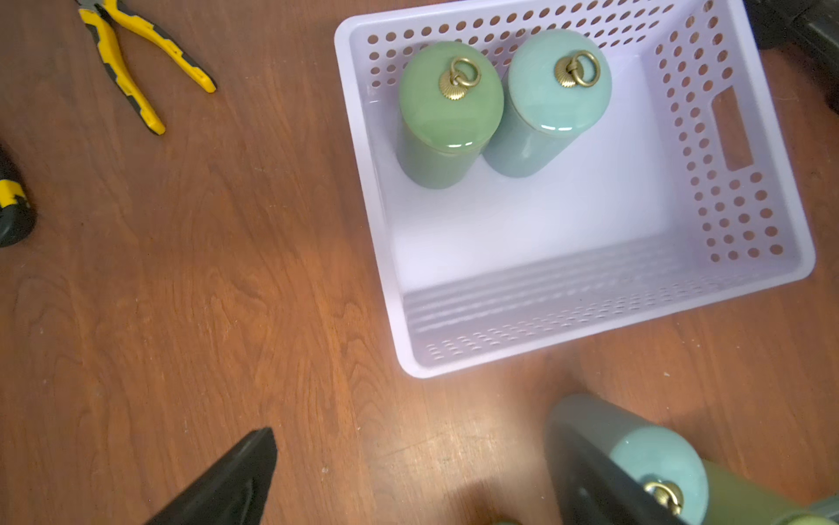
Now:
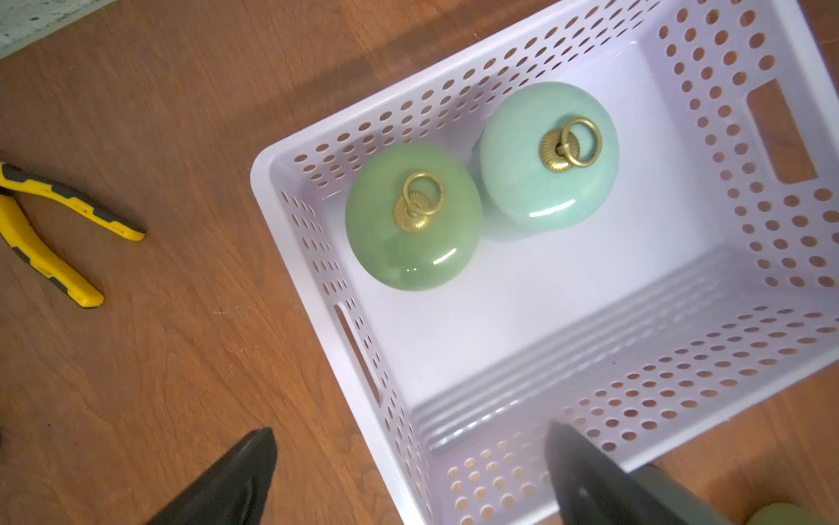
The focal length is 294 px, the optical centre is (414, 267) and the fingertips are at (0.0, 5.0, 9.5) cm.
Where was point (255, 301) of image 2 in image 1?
[293, 169]
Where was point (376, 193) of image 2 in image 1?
[429, 65]
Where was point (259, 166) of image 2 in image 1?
[344, 28]
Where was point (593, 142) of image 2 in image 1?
[594, 72]
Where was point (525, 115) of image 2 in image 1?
[547, 43]
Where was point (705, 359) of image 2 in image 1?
[653, 307]
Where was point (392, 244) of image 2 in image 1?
[432, 105]
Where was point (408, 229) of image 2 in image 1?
[448, 95]
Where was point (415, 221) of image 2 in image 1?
[454, 90]
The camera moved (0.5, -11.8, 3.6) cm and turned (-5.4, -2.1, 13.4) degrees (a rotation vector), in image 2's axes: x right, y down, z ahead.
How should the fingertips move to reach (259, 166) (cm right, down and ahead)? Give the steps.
Same point in image 1: (344, 28)
Lens distortion: small, but non-square pixels can throw off triangulation
Depth by eye ≈ 17.3 cm
Right of the camera ≈ -9.1 cm
Down from the camera ≈ -5.6 cm
From the fingertips = (right, down, depth) − fingertips = (-9.1, -5.6, 17.3) − (0.0, 5.0, 9.5) = (-9.1, -10.6, 7.8) cm
Between the fingers? no
